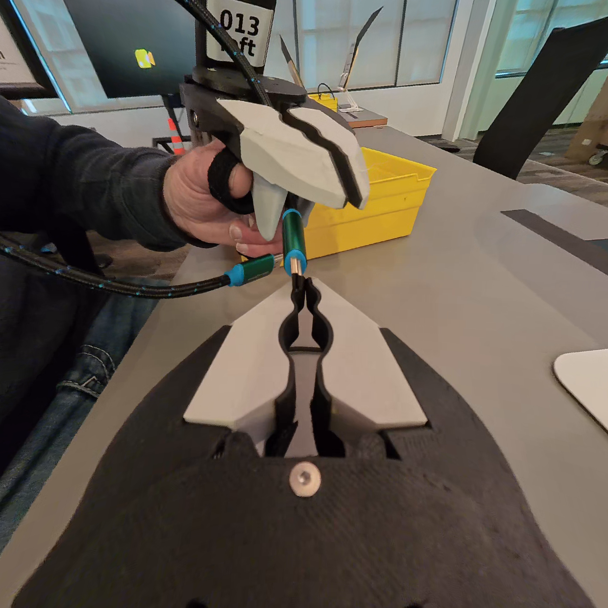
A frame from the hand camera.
Input: Estimate how far from the lens the surface at (x=20, y=10) is. In m, please.
Output: 3.057
Input: How far is the green HDMI plug near (x=294, y=241) from me, looking through this camera? In m, please.
Output: 0.127
Input: What distance is there between the yellow bin near (x=378, y=204) and the grey table near (x=460, y=296)? In m, please.
Output: 0.166
Input: Estimate how far from the lens the yellow bin near (x=378, y=204) is. In m, please.
Output: 0.365
Input: From where this photo was taken, how far away is the surface at (x=352, y=292)? In m, please.
Output: 0.329
